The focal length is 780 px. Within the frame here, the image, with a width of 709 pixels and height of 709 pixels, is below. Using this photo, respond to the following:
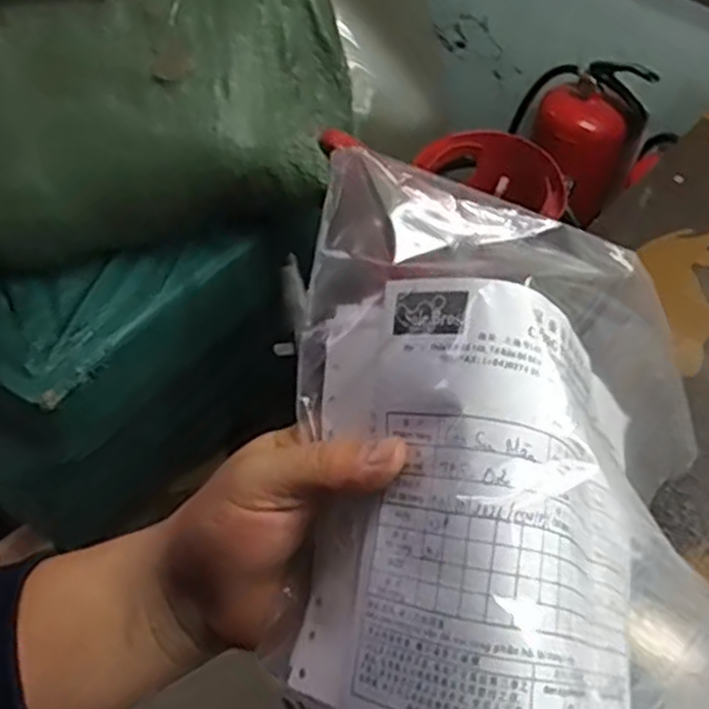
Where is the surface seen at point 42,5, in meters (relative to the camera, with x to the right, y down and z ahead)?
(-0.355, -0.402, 0.928)

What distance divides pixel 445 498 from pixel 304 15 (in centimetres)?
85.8

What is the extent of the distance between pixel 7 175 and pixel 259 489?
0.844 meters

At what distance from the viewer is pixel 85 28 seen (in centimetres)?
94.3

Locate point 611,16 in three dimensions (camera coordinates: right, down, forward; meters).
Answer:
(0.413, -0.542, 1.201)

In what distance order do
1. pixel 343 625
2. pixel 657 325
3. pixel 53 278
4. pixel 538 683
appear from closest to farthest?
pixel 538 683, pixel 343 625, pixel 657 325, pixel 53 278

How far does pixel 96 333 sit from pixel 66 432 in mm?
232

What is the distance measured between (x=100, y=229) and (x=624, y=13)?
2.798 ft

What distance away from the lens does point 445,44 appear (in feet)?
4.754

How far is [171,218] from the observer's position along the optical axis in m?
1.073

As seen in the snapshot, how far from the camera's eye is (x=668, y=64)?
45.75 inches

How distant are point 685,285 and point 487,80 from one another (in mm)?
947

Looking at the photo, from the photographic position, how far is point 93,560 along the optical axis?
0.334 m

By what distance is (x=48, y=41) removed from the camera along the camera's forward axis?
94.7cm

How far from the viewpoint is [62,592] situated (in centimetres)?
32.7

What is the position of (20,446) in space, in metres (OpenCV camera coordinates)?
(-0.480, 0.133, 1.198)

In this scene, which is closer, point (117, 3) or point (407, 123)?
point (117, 3)

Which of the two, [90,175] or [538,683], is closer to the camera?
[538,683]

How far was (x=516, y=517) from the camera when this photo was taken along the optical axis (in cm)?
25.2

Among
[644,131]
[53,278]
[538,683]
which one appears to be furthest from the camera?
[644,131]

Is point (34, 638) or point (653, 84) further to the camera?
point (653, 84)

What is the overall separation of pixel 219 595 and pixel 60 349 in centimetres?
79.3

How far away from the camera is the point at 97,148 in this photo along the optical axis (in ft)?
3.281
